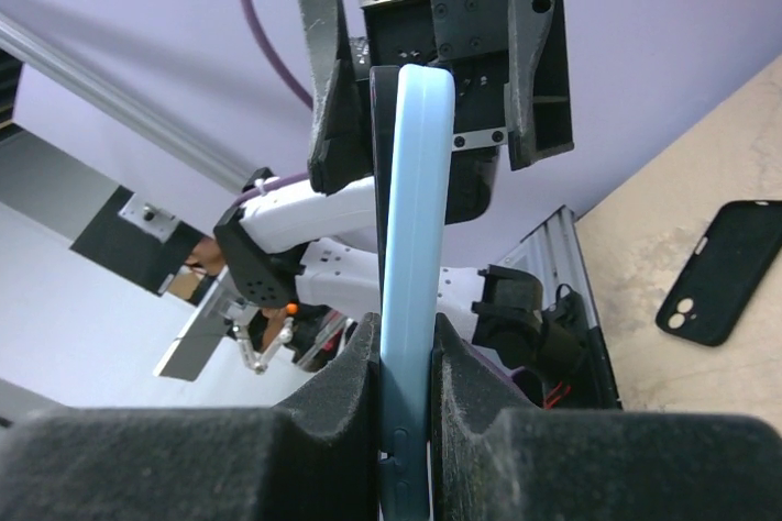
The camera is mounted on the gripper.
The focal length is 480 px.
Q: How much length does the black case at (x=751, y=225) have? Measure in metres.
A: Roughly 0.152 meters at its longest.
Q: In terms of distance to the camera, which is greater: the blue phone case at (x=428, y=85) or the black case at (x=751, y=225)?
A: It would be the black case.
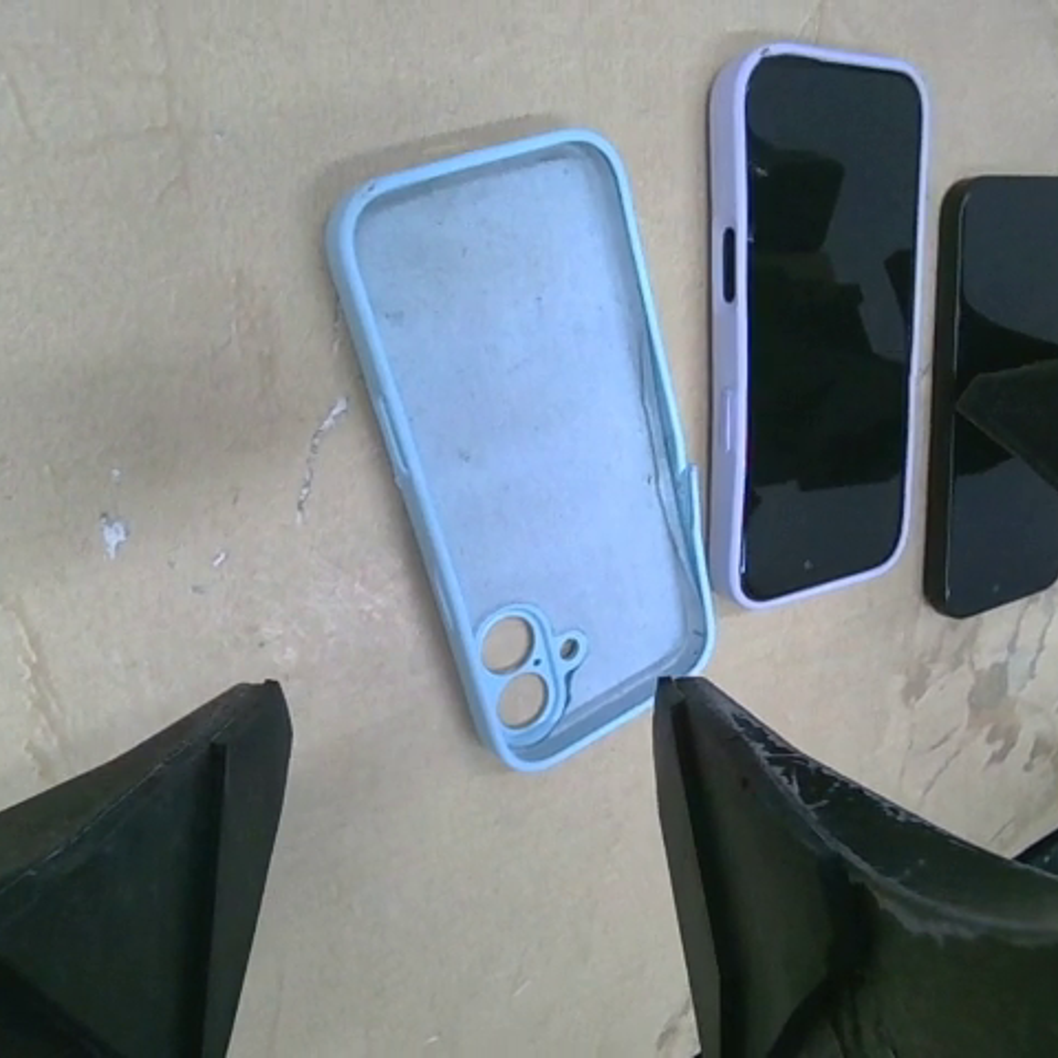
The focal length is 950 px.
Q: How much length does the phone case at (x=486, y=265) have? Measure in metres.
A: Roughly 0.151 meters at its longest.
